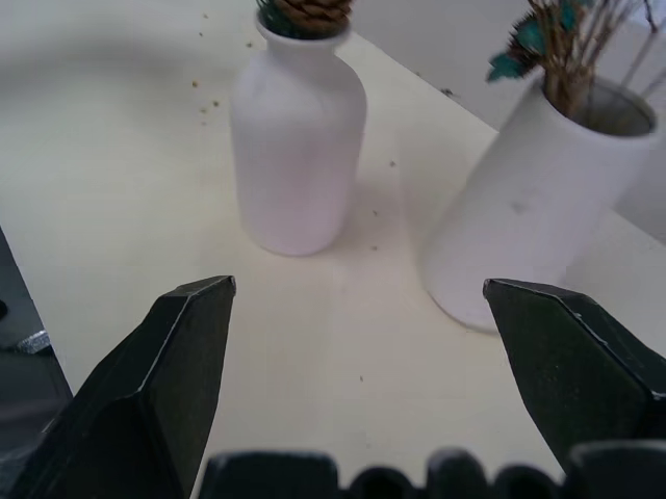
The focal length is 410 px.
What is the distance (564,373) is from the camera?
2.87 inches

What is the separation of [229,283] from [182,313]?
0.03 m

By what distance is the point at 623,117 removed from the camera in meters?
0.19

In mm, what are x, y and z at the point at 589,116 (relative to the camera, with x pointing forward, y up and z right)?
(188, 61, 121)

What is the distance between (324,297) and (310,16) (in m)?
0.16

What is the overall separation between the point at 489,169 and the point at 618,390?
0.509ft

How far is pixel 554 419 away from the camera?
2.97 inches

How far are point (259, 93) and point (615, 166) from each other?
0.541 feet

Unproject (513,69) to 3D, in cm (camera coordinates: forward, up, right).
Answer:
(17.8, 7.9, 8.1)

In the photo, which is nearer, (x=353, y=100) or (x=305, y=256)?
(x=353, y=100)

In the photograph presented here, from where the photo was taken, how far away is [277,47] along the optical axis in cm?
19.0

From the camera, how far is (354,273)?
28.6 cm

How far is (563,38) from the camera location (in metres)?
0.16

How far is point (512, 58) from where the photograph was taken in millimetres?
177

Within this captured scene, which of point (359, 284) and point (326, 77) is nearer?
point (326, 77)

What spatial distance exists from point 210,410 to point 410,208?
0.896ft

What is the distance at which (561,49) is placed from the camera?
6.36 inches

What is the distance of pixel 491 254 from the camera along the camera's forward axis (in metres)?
0.21

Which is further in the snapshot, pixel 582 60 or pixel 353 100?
pixel 353 100

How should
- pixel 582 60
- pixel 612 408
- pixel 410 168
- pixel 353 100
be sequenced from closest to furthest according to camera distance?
1. pixel 612 408
2. pixel 582 60
3. pixel 353 100
4. pixel 410 168

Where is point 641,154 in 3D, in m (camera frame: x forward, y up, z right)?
(0.175, 0.041, 0.136)

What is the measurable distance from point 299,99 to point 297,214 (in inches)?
2.79

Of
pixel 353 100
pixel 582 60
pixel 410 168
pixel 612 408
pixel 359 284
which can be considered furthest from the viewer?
pixel 410 168
